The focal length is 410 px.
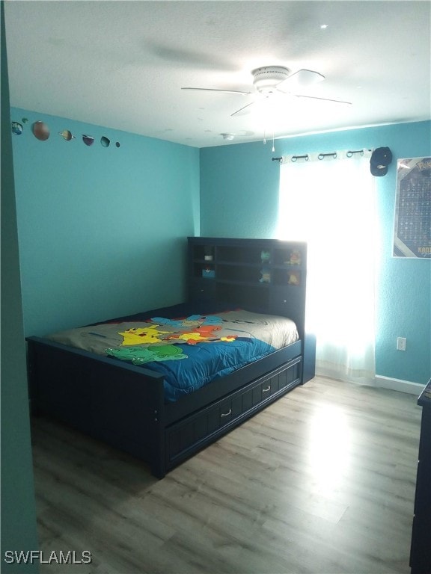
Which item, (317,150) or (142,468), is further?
(317,150)

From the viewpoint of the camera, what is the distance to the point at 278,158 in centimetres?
416

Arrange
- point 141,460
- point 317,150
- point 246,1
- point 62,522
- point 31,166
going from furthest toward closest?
point 317,150 → point 31,166 → point 141,460 → point 62,522 → point 246,1

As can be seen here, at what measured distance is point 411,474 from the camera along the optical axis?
2482mm

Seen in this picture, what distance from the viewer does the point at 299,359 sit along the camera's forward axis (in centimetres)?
380

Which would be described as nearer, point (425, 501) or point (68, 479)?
point (425, 501)

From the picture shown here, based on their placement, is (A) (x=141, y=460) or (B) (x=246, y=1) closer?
(B) (x=246, y=1)

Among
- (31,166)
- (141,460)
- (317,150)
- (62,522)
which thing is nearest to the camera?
(62,522)

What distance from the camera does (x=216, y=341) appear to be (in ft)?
10.1

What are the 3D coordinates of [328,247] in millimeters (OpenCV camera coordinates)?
(1076, -373, 3900)

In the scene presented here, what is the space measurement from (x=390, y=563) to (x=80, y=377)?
2028 mm

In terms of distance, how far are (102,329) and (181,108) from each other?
180 cm

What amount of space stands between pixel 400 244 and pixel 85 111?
9.18ft

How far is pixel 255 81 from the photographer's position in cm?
227

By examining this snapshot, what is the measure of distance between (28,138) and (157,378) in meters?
2.11

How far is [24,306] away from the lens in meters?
3.18

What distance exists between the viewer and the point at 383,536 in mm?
1986

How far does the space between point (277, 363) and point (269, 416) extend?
1.48ft

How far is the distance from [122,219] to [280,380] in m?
2.07

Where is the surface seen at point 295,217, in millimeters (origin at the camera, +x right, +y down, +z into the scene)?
(799, -687, 4082)

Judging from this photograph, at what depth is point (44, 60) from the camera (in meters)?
2.14

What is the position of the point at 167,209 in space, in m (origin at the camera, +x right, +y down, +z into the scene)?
(-0.52, -0.83, 4.39)

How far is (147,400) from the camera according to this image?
242 centimetres
